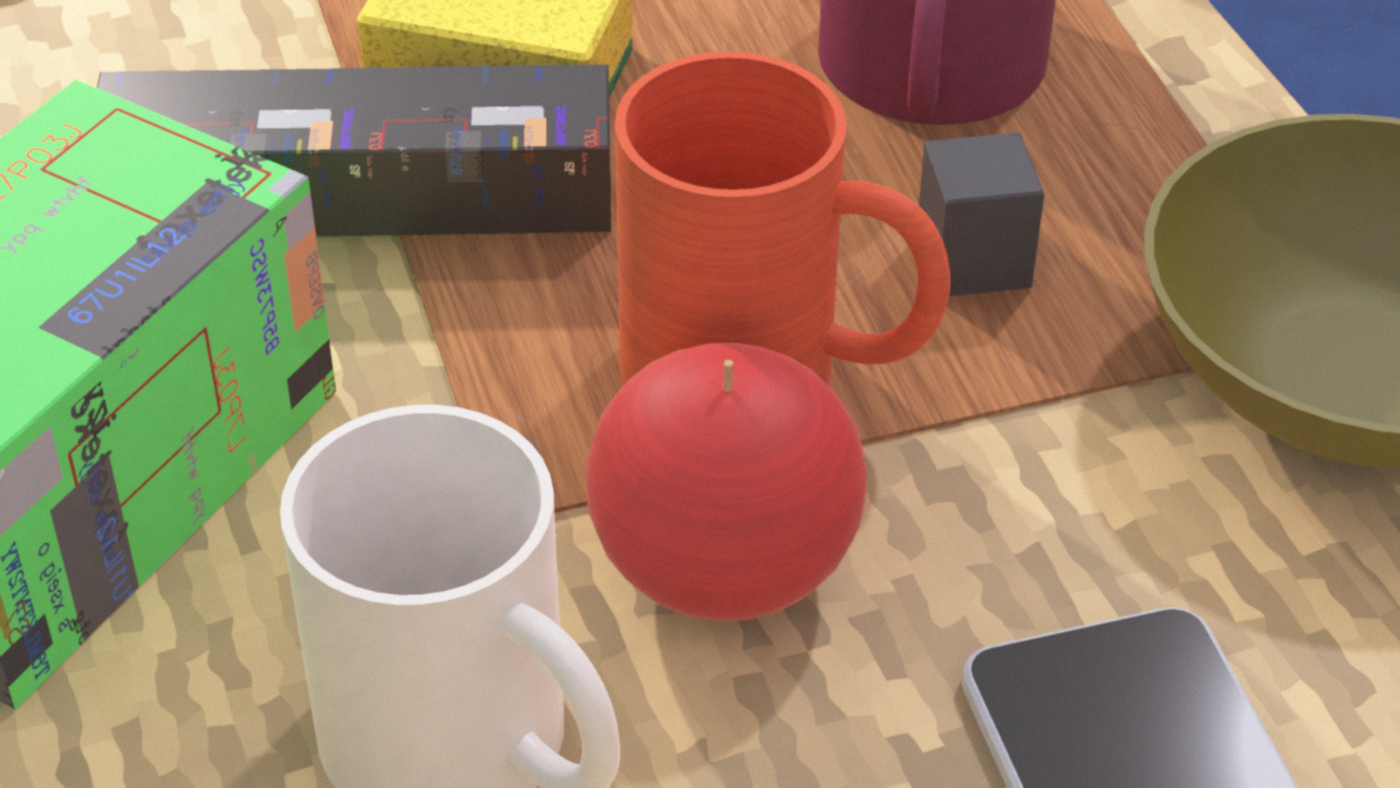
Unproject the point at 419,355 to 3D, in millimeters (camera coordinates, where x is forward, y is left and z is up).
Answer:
(830, 93, 13)

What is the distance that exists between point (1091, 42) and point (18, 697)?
18.45 inches

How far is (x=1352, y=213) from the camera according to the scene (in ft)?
2.788

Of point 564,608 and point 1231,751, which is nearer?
point 1231,751

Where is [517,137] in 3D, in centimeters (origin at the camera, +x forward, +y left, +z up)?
(84.7, 6.2, 8.7)

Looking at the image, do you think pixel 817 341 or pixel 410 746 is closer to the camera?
pixel 410 746

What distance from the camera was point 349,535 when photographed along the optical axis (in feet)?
2.285

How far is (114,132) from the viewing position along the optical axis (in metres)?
0.766

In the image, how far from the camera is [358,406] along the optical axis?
2.668 feet

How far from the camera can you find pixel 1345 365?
82.1cm

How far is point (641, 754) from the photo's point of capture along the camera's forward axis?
715mm

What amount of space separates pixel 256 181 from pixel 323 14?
22.6cm

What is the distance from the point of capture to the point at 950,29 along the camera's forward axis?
885 mm

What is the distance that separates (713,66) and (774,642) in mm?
178

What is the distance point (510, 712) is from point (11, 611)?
0.147m

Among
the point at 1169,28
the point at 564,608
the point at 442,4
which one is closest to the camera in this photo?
the point at 564,608

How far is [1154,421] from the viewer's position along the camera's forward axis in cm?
81.1

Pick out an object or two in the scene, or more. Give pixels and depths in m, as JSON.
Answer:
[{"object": "mug", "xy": [749, 237], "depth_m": 0.738}, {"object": "box", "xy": [411, 141], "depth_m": 0.845}]
